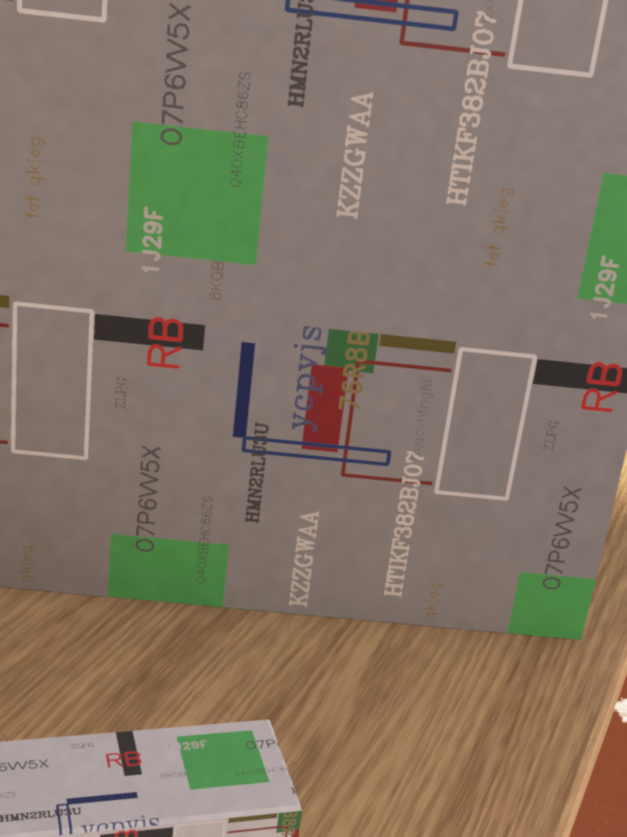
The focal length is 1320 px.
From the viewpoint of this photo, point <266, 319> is 41 cm away.
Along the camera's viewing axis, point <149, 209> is 39 cm out.
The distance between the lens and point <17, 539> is 44 cm.
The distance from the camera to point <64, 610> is 44 cm.
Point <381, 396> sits 42 cm from the camera.
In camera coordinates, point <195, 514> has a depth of 44 cm.
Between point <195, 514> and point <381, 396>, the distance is 7 cm.
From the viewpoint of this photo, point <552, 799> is 38 cm away.
